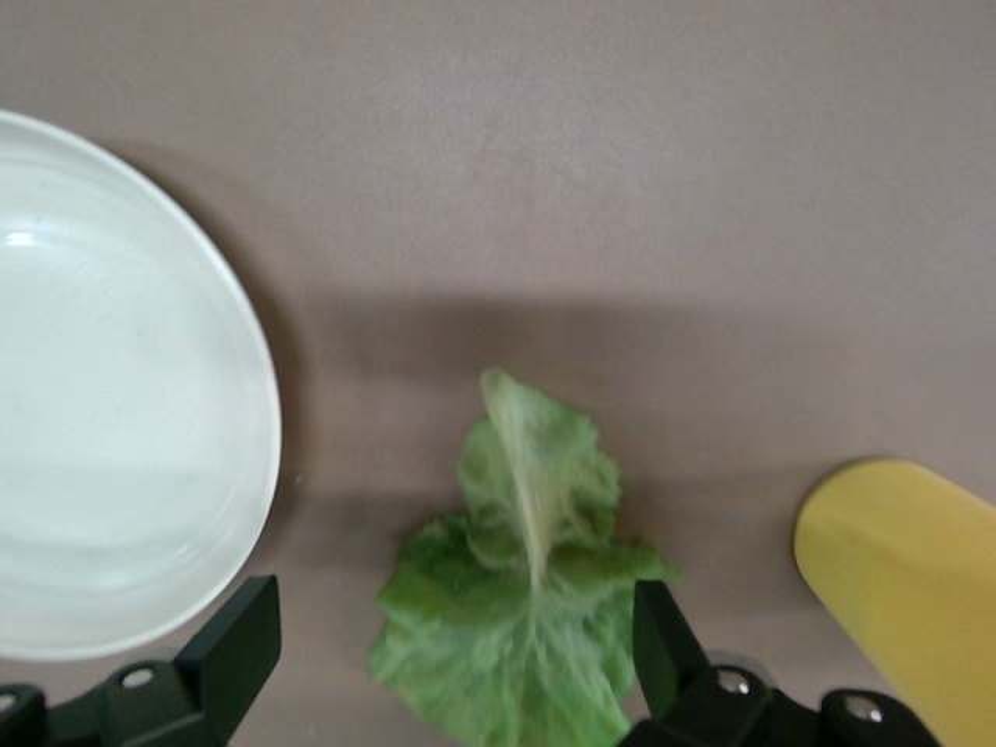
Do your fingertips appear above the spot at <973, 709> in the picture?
yes

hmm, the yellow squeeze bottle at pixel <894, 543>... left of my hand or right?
right

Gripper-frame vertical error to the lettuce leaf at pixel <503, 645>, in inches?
down: 2.1 inches

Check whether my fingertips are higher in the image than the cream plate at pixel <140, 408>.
no

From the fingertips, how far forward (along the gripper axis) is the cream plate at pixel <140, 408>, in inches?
2.8 inches

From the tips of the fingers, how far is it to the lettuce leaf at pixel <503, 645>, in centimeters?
8.3 centimeters

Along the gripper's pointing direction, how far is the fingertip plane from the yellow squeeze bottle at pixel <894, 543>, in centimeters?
2.5 centimeters

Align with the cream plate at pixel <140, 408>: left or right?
left

